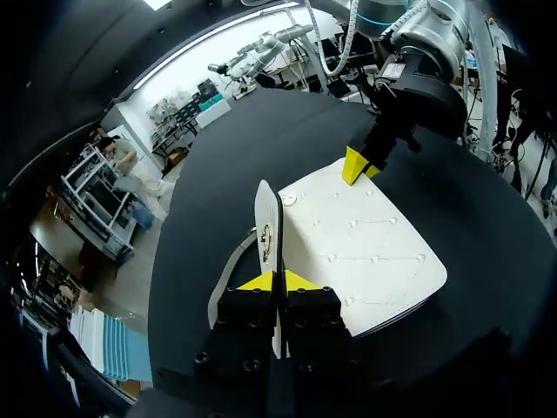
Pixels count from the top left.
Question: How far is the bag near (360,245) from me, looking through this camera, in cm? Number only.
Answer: 15.0

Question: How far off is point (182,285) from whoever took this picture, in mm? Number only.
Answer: 288

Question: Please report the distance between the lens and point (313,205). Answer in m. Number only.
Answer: 0.204

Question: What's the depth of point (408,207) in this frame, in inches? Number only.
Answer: 7.8

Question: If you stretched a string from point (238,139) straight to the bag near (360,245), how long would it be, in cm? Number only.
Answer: 63.7

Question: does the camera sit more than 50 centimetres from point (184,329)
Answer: nope

